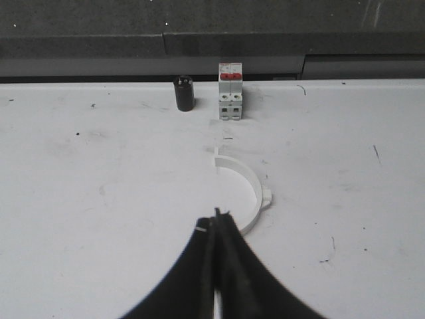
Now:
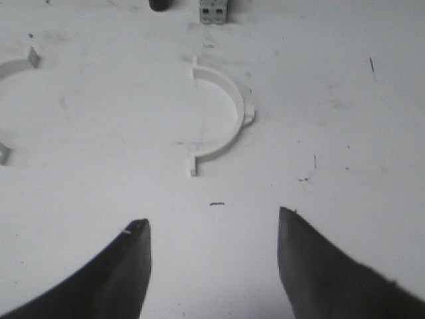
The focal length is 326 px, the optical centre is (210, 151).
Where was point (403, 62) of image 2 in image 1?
[405, 149]
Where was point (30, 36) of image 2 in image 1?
[77, 134]
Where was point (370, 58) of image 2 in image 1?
[374, 145]
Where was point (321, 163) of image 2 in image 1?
[338, 244]
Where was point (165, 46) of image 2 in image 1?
[191, 139]
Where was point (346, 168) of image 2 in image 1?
[364, 249]
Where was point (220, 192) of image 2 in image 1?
hidden
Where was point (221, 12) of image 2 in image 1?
[237, 110]
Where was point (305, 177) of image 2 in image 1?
[325, 259]
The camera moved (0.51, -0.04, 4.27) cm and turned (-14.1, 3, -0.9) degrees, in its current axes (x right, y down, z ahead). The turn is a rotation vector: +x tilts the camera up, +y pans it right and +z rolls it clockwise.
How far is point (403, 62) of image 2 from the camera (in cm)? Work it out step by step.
Same point in image 1: (405, 149)
Lens distortion: small
Without the rotation = (405, 149) rotated by (14.1, -3, 0.9) degrees = (389, 71)
Parallax in x = 389 - 403 = -14 px
Pixels from centre = 389 - 210 = 179 px
Depth = (focal length * move right - pixels from centre * move ahead) / parallax = (326 * 0.51 - 179 * 4.27) / (-14) = (166.26 - 764.33) / (-14) = -598.07 / (-14) = 42.7 cm
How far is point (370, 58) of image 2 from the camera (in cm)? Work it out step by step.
Same point in image 1: (374, 145)
Lens distortion: small
Without the rotation = (374, 145) rotated by (14.1, -3, 0.9) degrees = (359, 66)
Parallax in x = 359 - 370 = -11 px
Pixels from centre = 359 - 210 = 149 px
Depth = (focal length * move right - pixels from centre * move ahead) / parallax = (326 * 0.51 - 149 * 4.27) / (-11) = (166.26 - 636.23) / (-11) = -469.97 / (-11) = 42.7 cm
